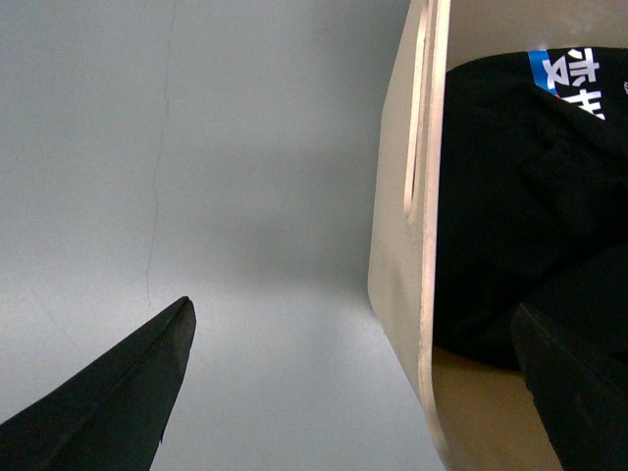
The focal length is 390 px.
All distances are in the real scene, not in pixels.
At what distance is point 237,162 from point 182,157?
4.9 centimetres

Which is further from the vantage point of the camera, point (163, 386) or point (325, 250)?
point (325, 250)

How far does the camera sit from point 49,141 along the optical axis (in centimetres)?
34.0

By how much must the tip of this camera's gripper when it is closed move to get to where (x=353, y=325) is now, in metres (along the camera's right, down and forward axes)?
(0.022, 0.050, 0.216)

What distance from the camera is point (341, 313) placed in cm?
31.9

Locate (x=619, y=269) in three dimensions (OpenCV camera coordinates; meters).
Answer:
(0.200, 0.018, 0.254)

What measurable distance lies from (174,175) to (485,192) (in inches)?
9.80

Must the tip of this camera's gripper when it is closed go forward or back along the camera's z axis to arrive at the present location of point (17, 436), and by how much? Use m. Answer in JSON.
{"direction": "back", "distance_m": 0.044}

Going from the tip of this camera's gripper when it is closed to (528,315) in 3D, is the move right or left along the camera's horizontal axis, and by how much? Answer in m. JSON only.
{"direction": "right", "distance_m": 0.042}

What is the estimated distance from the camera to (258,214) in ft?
1.077

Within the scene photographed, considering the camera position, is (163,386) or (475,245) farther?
(475,245)

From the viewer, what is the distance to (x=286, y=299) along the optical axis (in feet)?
1.055

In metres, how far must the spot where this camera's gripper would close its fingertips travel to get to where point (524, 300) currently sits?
0.202

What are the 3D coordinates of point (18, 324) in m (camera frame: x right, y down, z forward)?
(-0.250, 0.070, 0.328)

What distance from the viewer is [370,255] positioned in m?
0.313

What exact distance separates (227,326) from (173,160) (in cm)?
14.8

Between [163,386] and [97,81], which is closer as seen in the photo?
[163,386]

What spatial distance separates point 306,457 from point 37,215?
0.305 meters

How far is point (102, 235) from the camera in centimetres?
33.2

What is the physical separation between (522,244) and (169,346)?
0.855ft

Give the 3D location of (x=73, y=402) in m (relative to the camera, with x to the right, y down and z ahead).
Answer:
(-0.040, 0.027, 0.064)

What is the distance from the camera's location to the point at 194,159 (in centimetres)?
33.4

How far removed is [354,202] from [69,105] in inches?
10.43

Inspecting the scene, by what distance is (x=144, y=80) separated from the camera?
0.342 metres

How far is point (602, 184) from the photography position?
0.900 ft
